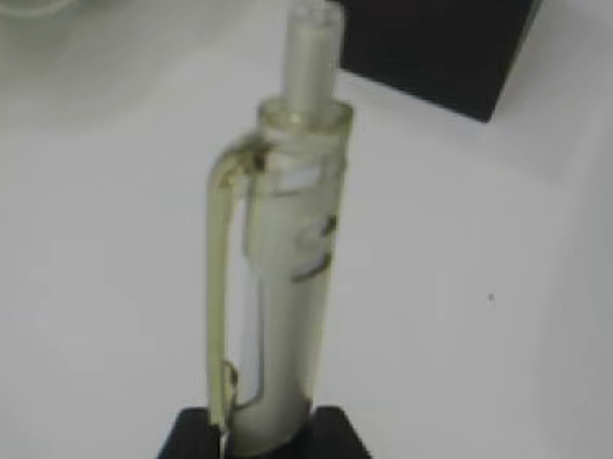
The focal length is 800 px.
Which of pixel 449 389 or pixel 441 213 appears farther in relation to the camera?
pixel 441 213

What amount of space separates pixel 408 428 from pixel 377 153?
107 mm

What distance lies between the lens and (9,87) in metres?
0.332

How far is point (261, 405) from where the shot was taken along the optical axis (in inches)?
4.08

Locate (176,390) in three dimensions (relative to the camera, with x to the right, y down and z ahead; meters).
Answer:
(-0.045, 0.056, 0.277)

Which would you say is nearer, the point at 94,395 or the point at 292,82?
the point at 292,82

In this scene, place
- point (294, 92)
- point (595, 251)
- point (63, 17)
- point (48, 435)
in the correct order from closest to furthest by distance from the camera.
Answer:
point (294, 92)
point (48, 435)
point (595, 251)
point (63, 17)

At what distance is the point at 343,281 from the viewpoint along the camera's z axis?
293mm

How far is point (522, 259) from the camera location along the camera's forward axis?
295 millimetres

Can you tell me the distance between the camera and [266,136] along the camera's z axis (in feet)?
0.297

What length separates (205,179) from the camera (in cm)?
31.2

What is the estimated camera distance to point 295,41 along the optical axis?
90mm

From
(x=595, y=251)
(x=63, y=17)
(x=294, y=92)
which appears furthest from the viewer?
(x=63, y=17)

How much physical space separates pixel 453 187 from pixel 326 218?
0.221 m

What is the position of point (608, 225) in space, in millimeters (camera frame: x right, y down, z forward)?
(110, -1, 301)

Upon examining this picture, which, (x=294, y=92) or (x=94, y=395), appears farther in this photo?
(x=94, y=395)

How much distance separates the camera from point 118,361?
0.282 meters

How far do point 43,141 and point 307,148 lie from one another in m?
0.256

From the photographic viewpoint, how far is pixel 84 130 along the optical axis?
32.3 cm

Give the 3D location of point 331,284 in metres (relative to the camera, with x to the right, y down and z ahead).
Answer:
(0.009, 0.020, 0.293)

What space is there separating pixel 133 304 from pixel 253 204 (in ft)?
0.684

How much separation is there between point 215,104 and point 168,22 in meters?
0.047

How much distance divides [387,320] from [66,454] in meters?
0.121
